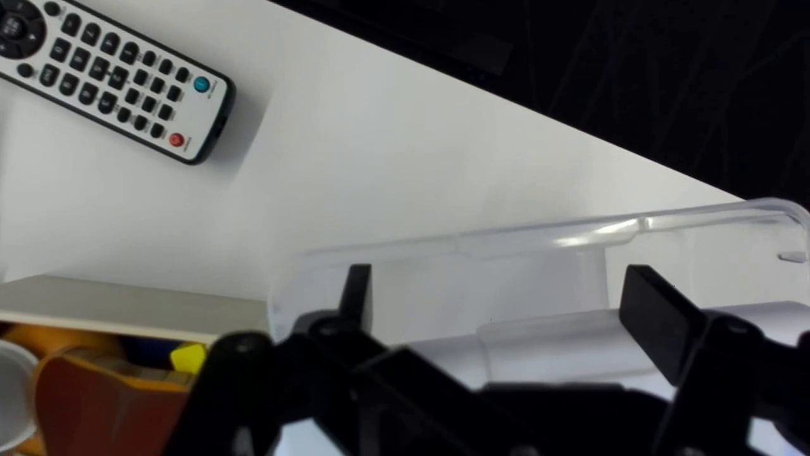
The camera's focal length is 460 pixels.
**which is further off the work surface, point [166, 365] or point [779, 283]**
point [166, 365]

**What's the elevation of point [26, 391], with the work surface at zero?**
0.069 m

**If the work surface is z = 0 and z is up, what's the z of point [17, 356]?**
0.062 m

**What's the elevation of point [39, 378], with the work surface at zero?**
0.072 m

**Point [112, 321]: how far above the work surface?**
0.057 m

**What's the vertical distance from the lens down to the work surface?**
0.268 m

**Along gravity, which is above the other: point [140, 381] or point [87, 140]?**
point [140, 381]

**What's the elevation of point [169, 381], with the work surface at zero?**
0.074 m

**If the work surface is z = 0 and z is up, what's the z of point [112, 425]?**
0.074 m

